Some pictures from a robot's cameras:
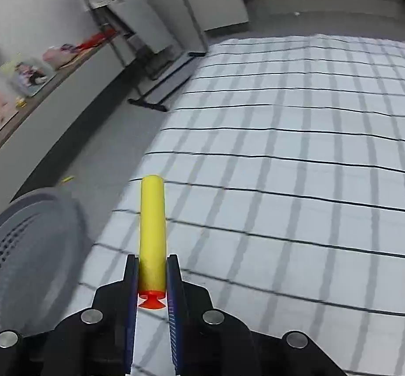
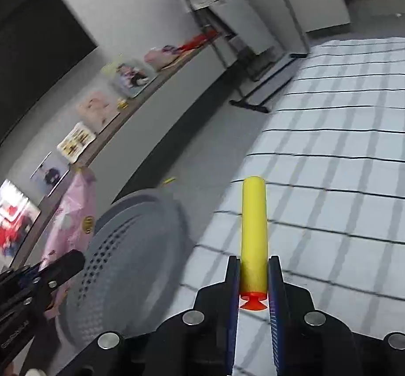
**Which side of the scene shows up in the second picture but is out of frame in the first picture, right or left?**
left

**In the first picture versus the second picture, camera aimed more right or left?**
right

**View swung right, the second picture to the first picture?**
yes

